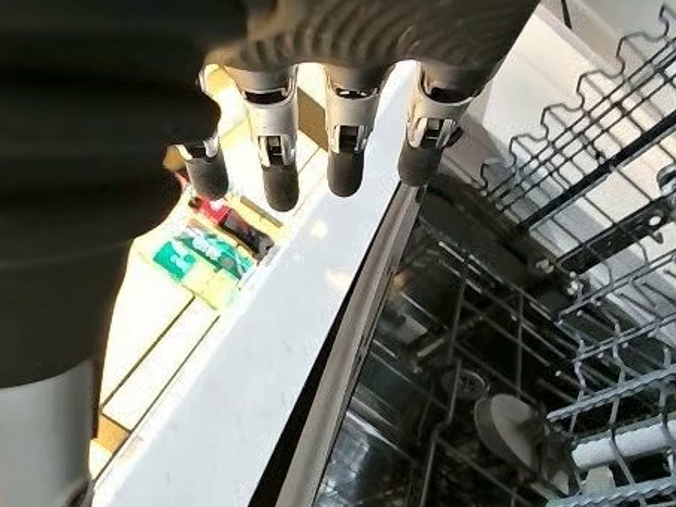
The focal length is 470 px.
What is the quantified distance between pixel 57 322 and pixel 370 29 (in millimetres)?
68

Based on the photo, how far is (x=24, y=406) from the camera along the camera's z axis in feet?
0.18

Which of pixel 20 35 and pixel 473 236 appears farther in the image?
pixel 473 236

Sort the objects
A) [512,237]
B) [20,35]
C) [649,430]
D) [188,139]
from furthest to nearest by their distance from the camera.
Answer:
[512,237] → [649,430] → [188,139] → [20,35]

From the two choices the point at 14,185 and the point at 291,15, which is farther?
the point at 291,15

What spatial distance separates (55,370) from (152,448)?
0.08 metres

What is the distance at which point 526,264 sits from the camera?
53.6 cm

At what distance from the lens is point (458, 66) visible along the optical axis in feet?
0.34

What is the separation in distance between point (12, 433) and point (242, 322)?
12.2 cm

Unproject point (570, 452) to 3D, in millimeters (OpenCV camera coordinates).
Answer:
(160, 138, 332)

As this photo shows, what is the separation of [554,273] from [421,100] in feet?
1.45

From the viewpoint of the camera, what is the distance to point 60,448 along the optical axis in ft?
0.20

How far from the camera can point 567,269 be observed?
52.6cm

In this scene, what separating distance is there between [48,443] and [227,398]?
9.4cm

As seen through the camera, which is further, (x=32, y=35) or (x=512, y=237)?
(x=512, y=237)

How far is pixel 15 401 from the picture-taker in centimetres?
5.6

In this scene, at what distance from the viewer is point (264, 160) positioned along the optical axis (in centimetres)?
18.1

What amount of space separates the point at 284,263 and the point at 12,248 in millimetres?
165

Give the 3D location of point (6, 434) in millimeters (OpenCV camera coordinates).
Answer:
(-44, 24, 56)

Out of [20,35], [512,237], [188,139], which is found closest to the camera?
[20,35]

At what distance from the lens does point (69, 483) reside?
66 millimetres

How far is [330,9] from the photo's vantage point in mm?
78

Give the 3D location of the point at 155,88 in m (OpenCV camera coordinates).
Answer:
(-0.023, -0.021, 0.060)
